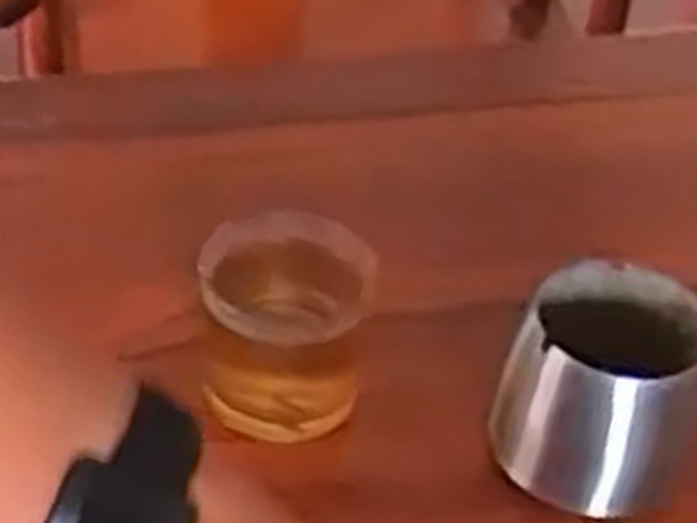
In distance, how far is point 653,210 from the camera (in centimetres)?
79.2

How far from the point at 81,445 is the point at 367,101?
53.8 cm

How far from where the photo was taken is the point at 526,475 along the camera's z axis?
2.056 feet

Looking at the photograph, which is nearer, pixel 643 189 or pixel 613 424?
pixel 613 424

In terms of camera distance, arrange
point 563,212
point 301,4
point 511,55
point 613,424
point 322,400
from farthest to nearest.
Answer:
point 301,4
point 511,55
point 563,212
point 322,400
point 613,424

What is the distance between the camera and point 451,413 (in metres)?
0.676

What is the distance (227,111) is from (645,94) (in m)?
0.258

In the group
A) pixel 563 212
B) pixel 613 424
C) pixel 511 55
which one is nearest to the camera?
pixel 613 424

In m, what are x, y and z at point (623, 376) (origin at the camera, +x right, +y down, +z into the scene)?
(0.110, 0.047, 0.581)

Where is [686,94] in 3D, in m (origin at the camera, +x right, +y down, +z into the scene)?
(0.204, -0.102, 0.883)

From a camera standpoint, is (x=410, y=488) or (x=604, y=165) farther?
(x=604, y=165)

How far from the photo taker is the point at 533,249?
754mm

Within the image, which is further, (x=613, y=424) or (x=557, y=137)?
(x=557, y=137)

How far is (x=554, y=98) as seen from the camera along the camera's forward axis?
2.895 ft

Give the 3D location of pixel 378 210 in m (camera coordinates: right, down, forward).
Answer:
(0.016, -0.028, 0.772)

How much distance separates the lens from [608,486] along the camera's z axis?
0.606m

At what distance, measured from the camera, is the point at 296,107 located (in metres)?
0.851

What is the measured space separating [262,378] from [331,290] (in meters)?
0.054

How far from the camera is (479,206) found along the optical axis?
781mm

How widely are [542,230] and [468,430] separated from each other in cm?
14.7

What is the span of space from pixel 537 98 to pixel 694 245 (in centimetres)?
15.5

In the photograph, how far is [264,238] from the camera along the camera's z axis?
650 mm

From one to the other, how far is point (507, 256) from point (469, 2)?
78.0 centimetres
